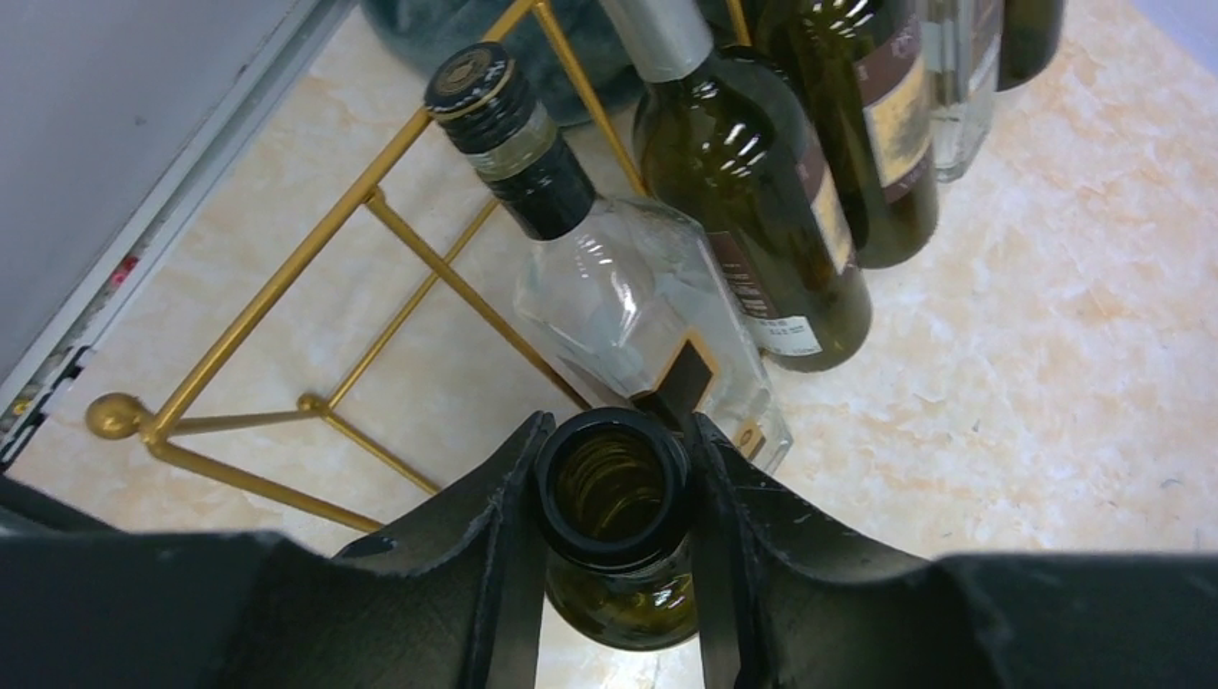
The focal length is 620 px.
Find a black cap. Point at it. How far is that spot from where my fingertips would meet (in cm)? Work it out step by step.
Where the fingertips would meet: at (619, 425), depth ≈ 14.9 cm
Black cap: at (480, 101), depth ≈ 15.9 cm
Forward = object depth − fingertip depth = 15.9 − 14.9 = 1.0 cm
Right of the fingertips ≈ -3.6 cm
Down from the fingertips ≈ -8.2 cm
Distance = √(forward² + right² + down²) = √(1.0² + (-3.6)² + (-8.2)²) = 9.0 cm
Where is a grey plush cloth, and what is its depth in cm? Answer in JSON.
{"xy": [424, 27], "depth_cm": 34.6}
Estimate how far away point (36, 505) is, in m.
0.322
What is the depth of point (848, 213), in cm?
35.4
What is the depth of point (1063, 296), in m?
0.477
